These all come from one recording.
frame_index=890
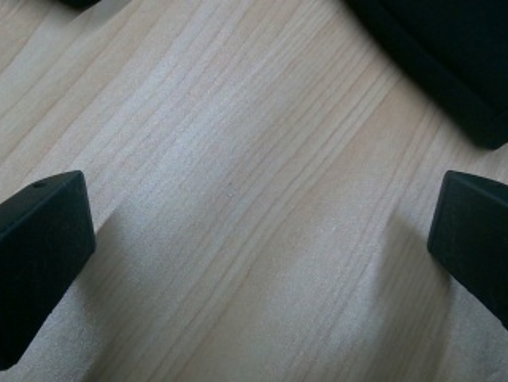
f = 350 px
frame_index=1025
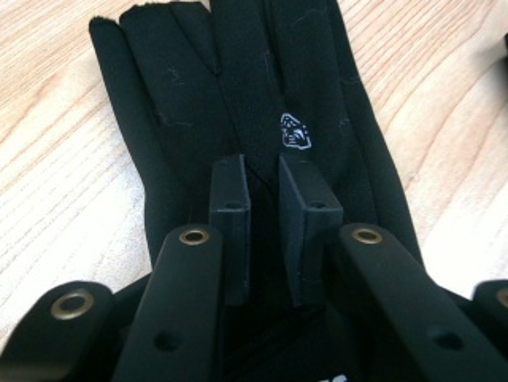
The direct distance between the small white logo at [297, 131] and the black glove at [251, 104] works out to 1.8 cm.
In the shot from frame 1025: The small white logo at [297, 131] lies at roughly 11.2 cm from the camera.
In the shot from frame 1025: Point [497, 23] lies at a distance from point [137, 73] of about 14.7 cm.
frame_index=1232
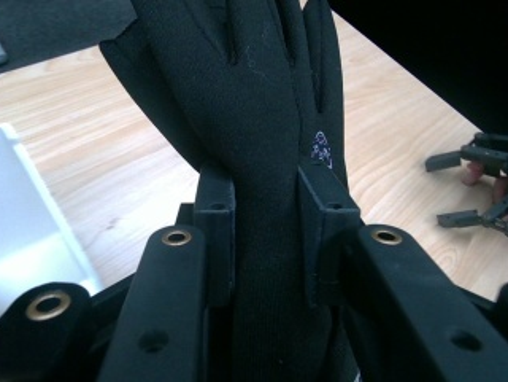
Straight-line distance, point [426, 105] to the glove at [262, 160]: 53.2 cm.
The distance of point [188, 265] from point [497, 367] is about 5.1 cm.
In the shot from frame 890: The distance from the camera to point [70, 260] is 7.2 cm.
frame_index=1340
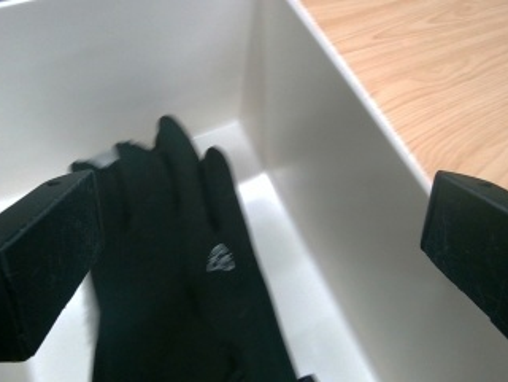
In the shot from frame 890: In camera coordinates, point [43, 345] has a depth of 8.3 cm.
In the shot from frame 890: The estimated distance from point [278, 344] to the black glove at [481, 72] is 9.8 cm.
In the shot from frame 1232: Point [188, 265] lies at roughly 6.7 cm from the camera.
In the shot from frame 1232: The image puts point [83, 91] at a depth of 41.0 cm.
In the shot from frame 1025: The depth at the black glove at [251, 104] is 11.4 cm.
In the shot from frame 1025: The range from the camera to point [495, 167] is 12.5 cm.
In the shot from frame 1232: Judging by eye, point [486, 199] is 46.5 cm from the camera.
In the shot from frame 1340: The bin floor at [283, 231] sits 26.7 cm from the camera.
